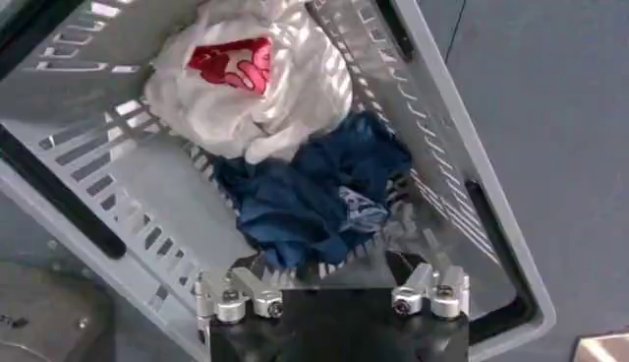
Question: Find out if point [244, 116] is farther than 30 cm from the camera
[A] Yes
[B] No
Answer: A

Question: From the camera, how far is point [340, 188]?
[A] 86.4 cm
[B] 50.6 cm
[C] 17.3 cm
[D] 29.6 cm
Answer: B

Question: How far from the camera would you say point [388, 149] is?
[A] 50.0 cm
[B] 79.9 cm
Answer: A

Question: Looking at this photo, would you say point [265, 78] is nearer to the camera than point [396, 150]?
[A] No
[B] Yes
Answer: B

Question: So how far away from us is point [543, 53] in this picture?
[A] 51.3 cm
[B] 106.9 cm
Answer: A

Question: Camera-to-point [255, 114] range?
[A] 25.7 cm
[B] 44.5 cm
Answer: B

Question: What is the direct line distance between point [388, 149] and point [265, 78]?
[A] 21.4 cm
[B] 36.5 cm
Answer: A

